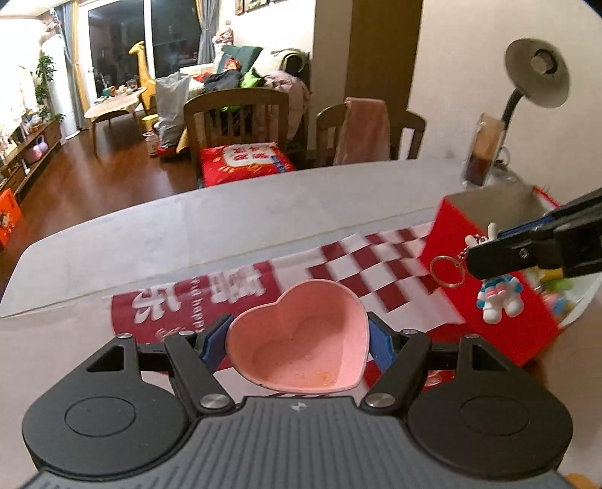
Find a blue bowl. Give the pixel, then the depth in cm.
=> No blue bowl visible.
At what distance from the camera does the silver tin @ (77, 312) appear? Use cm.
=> No silver tin in view.
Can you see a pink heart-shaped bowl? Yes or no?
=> Yes.
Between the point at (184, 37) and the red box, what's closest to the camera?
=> The red box.
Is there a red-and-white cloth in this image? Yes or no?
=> Yes.
